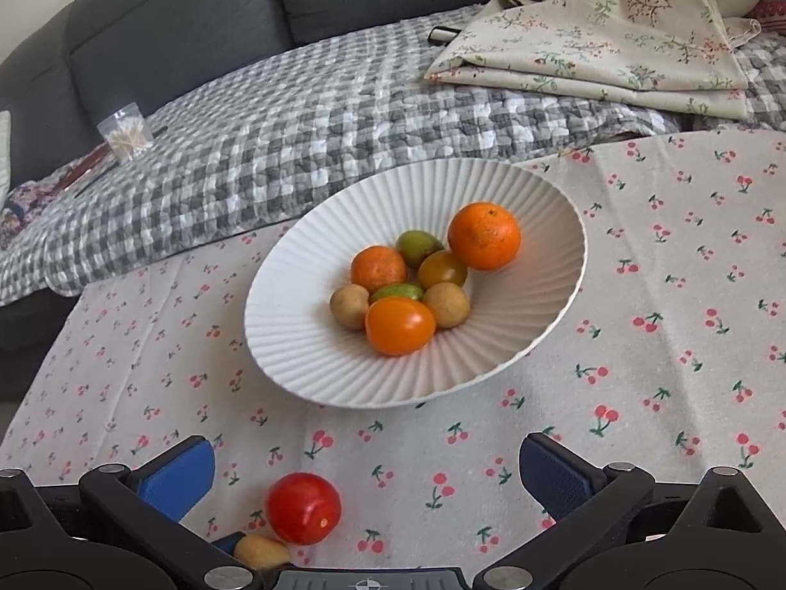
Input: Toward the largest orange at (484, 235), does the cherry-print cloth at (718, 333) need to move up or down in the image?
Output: Up
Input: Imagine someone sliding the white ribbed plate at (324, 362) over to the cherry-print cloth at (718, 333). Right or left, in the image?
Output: Right
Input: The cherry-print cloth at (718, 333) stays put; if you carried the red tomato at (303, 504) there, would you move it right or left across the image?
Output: Right
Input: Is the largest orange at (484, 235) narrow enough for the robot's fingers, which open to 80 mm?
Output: Yes
